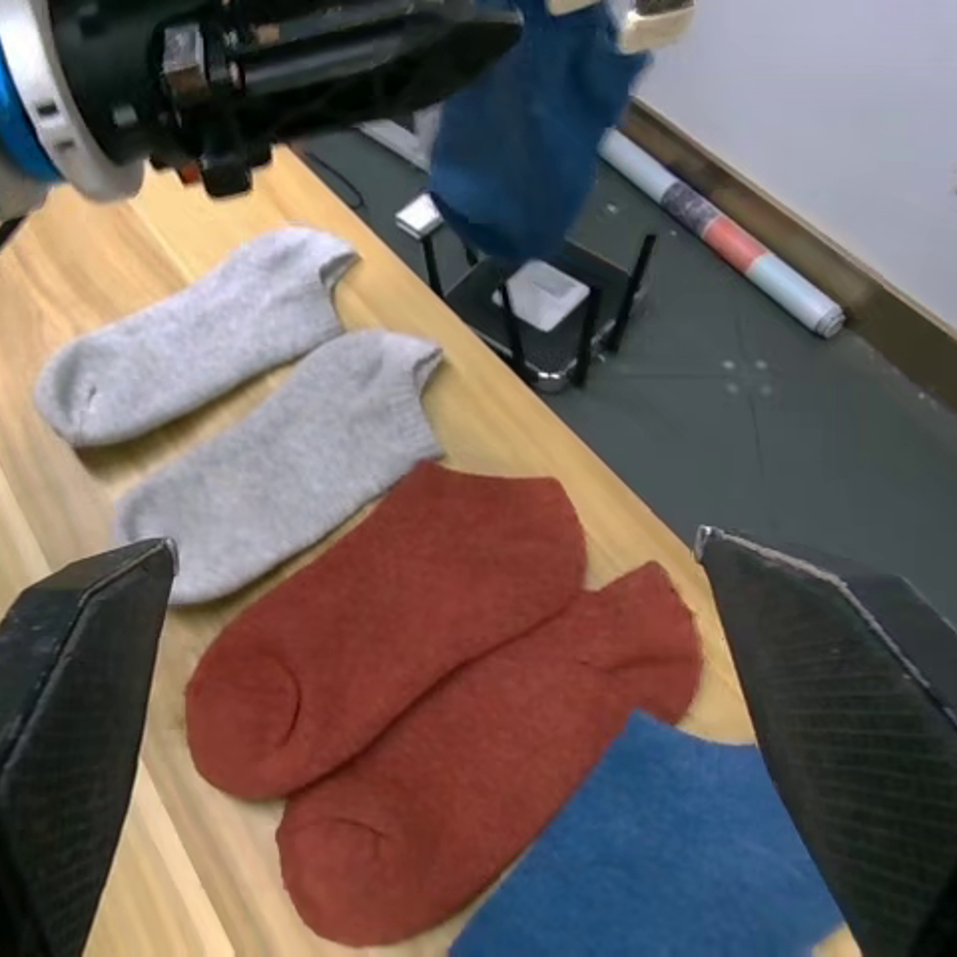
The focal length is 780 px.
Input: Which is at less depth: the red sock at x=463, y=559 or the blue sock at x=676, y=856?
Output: the blue sock
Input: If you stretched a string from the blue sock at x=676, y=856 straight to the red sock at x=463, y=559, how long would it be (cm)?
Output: around 13.5 cm
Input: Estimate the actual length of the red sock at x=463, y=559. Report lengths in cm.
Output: around 19.0 cm
